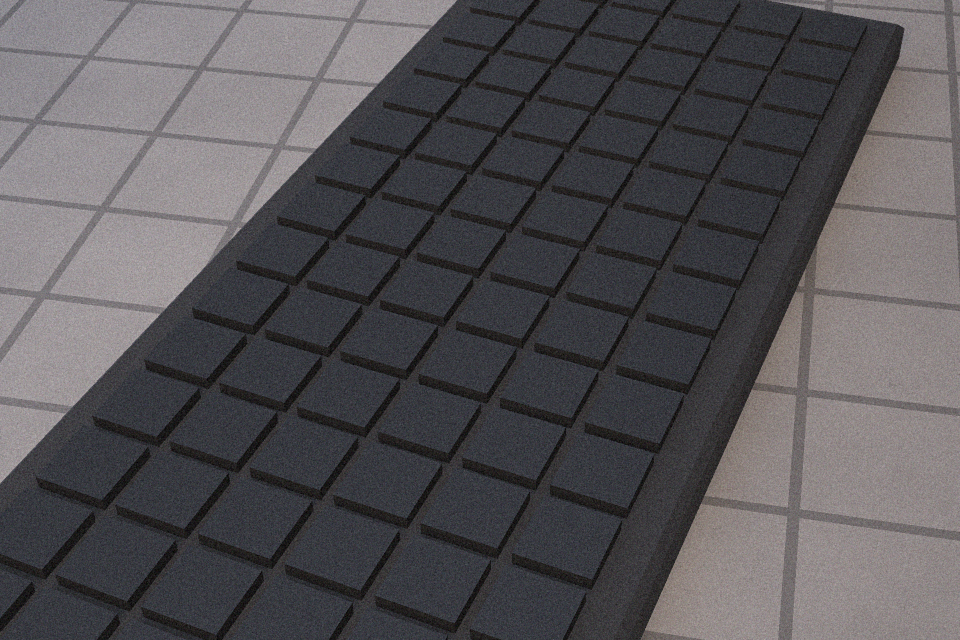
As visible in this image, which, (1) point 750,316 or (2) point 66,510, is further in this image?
(1) point 750,316

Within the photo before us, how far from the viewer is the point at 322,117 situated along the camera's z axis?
420mm

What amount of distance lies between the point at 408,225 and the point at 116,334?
0.075 meters

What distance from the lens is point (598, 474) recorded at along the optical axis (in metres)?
0.286

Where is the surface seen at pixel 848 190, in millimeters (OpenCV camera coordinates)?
(98, -34, 387)

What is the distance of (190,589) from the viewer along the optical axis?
0.266 m

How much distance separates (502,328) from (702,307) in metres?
0.045

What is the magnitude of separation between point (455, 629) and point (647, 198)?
137mm

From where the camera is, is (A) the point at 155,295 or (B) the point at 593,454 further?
(A) the point at 155,295

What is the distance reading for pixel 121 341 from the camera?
1.136ft

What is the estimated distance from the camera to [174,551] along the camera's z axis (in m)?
0.277

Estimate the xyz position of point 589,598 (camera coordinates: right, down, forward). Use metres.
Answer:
(0.020, 0.051, 0.267)

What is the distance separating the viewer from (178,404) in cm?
30.4

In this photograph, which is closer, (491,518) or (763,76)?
(491,518)

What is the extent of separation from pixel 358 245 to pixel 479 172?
0.042m

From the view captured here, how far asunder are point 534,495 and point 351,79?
190mm

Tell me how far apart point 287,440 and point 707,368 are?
0.091m

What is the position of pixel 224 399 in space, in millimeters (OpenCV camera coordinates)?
(-54, 17, 305)

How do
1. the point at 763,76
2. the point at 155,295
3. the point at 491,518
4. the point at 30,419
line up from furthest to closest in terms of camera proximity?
the point at 763,76, the point at 155,295, the point at 30,419, the point at 491,518

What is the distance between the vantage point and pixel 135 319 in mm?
352

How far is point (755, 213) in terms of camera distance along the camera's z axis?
0.351 meters

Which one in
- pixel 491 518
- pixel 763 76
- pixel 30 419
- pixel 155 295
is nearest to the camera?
pixel 491 518

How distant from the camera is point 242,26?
463 mm
